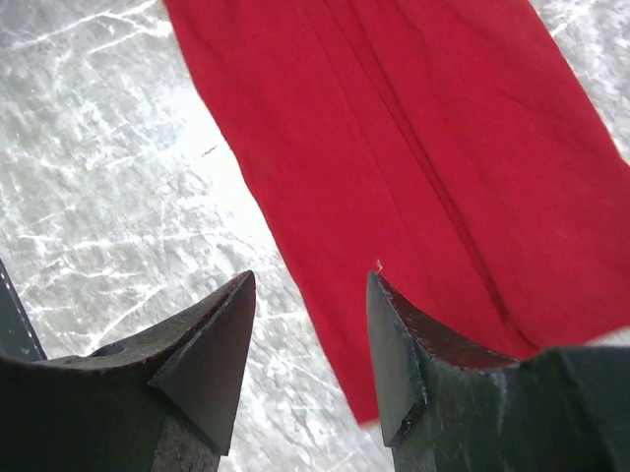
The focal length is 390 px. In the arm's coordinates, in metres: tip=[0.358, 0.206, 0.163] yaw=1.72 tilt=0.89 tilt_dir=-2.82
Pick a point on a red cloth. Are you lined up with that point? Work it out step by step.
Red cloth: pixel (420, 140)
Where the gripper would land, going straight down: (358, 258)
Offset right in the image ≈ 0.045 m
Offset up in the image ≈ 0.086 m
Image right, in the arm's axes = (cos(yaw), sin(yaw)) = (cos(1.72), sin(1.72)) = (-0.149, 0.989)
Image up, in the arm's axes = (-sin(yaw), cos(yaw)) = (-0.989, -0.149)
Move = offset right × image right + offset up × image up = 0.045 × (-0.149, 0.989) + 0.086 × (-0.989, -0.149) = (-0.092, 0.032) m
New position = tip + move = (0.358, 0.206) + (-0.092, 0.032) = (0.266, 0.238) m
Distance to move = √((-0.092)² + 0.032²) = 0.097 m
Lined up (within 0.02 m)? 0.097 ≥ 0.02, so no
